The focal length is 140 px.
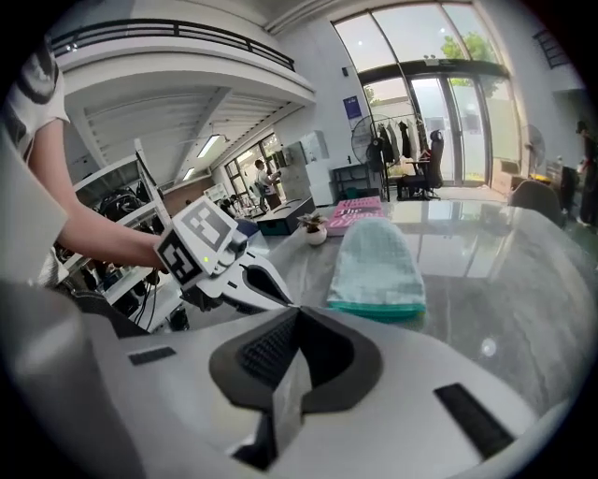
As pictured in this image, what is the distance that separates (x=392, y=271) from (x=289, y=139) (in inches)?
150.20

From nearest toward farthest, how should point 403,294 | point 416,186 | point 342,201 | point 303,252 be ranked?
point 403,294, point 303,252, point 342,201, point 416,186

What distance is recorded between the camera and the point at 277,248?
440 millimetres

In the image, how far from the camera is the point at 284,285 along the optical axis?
0.211 metres

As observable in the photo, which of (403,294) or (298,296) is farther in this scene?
(298,296)

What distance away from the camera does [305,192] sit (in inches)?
128.93

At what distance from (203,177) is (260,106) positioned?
334.1 centimetres

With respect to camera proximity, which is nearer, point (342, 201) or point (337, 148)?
point (342, 201)

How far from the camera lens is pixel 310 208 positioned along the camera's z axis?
0.621 m

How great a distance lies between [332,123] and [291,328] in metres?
3.465

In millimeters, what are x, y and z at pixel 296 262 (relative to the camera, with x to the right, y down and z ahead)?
(-8, 69, 345)

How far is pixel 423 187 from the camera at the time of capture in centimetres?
173.4

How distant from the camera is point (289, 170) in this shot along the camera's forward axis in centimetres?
318.6

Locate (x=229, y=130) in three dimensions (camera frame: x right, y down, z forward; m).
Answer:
(-1.764, -2.618, 2.830)

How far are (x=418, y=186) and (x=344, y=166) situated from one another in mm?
1513

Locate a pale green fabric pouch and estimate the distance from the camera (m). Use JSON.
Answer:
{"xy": [378, 261], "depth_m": 0.205}

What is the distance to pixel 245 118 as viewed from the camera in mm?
2607

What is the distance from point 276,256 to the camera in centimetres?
39.7
